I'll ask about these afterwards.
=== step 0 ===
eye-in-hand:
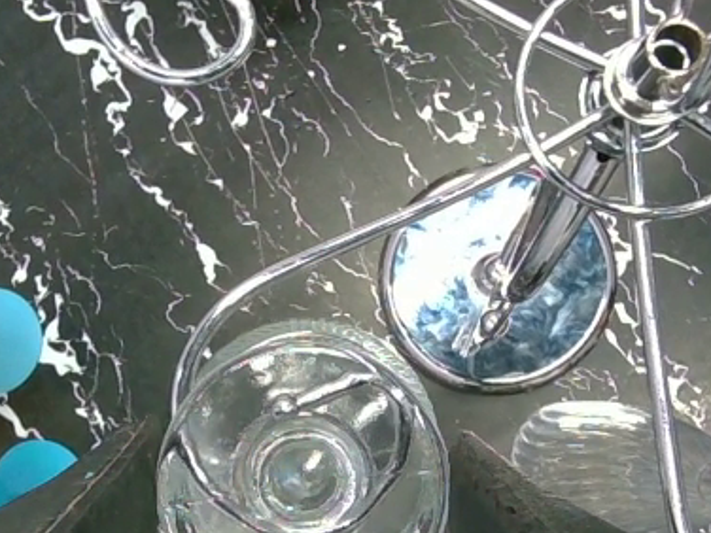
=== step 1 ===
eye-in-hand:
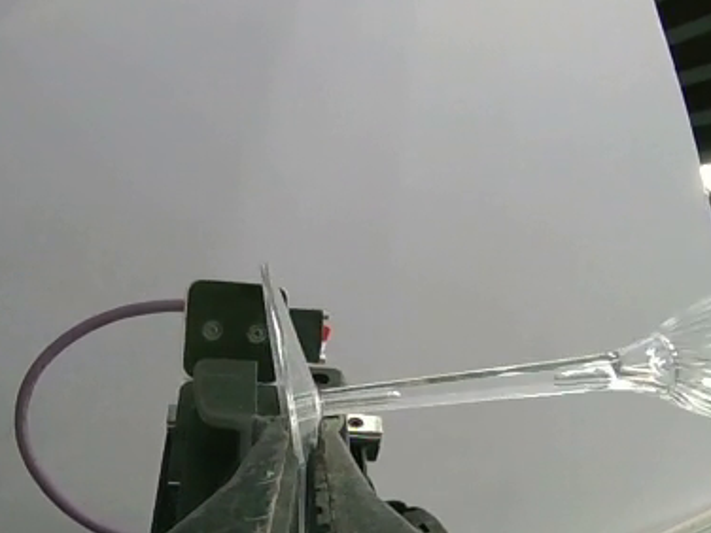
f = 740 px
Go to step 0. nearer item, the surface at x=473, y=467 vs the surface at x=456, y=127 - the surface at x=473, y=467
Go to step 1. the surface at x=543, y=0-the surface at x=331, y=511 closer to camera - the surface at x=331, y=511
